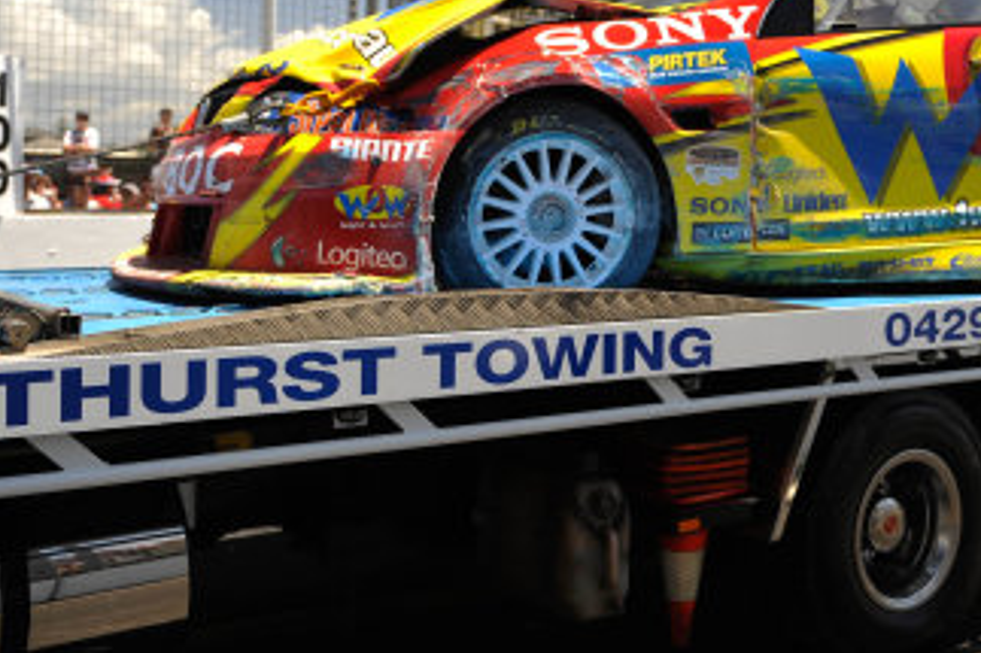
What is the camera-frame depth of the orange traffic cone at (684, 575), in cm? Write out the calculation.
Opposite edges: (692, 517), (674, 646)
Real span across the line of sight ≈ 36.7 cm
Apparent span = √((692 − 674)² + (646 − 517)²) = 130 px
Focal length ≈ 1250 px
Depth = focal length × real span ÷ apparent span = 1250 × 36.7 ÷ 130 = 352.9 cm
